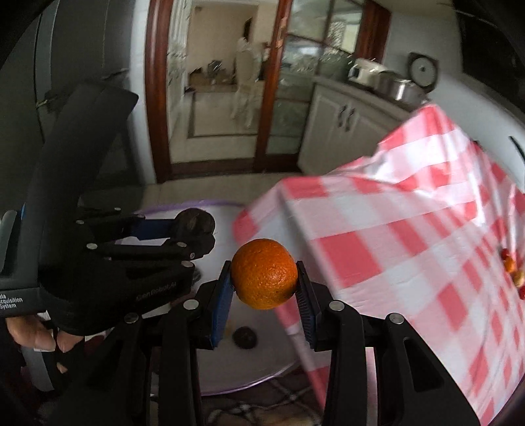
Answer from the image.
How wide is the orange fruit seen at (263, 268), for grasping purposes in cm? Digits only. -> 3.3
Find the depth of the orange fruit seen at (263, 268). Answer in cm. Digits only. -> 9.6
